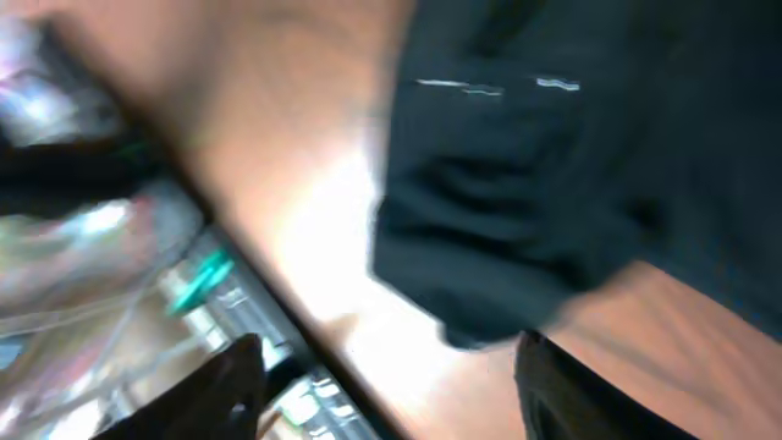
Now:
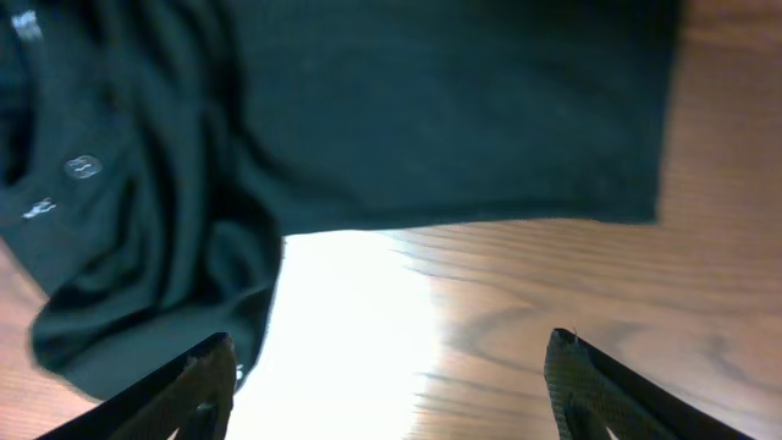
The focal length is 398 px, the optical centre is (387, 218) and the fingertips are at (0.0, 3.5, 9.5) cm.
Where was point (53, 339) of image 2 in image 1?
[398, 204]
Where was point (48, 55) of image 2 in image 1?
out of view
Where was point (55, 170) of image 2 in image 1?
[525, 70]
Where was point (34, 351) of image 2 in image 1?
[381, 204]
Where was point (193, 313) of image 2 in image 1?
[539, 280]
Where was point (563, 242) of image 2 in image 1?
out of view
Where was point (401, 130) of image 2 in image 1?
out of view
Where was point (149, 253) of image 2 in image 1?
[556, 206]
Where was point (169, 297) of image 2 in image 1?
[534, 251]
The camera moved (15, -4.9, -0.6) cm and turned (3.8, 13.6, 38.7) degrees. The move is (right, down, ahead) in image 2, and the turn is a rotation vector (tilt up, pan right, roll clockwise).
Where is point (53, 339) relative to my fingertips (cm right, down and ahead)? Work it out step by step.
In image 1: (398, 204)
Lens distortion: small
With the camera's turn undone = (398, 204) rotated by (-3.8, -13.6, -38.7) degrees = (307, 256)
Parallax in x = 307 - 53 = 254 px
Pixels from centre = 307 - 387 = -80 px
Depth = (focal length · move right - pixels from centre · move ahead) / parallax = (398 · 15 - (-80) · (-0.6)) / 254 = (5970 - 48) / 254 = 5922 / 254 = 23.3 cm
Right of the camera ≈ -19.8 cm
Down from the camera ≈ 7.2 cm
From the fingertips = (right, down, depth) - fingertips = (-19.8, 7.2, 23.3) - (0.0, 3.5, 9.5) = (-19.8, 3.7, 13.8) cm
If I closed now, would that point be between the fingertips? no
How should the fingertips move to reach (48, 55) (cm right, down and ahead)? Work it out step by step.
In image 1: out of view, so can't triangulate
Estimated depth ≈ 19.8 cm
Right of the camera ≈ -17.1 cm
Down from the camera ≈ -8.2 cm
From the fingertips = (right, down, depth) - fingertips = (-17.1, -8.2, 19.8) - (0.0, 3.5, 9.5) = (-17.1, -11.7, 10.3) cm
If I closed now, would that point be between the fingertips? no
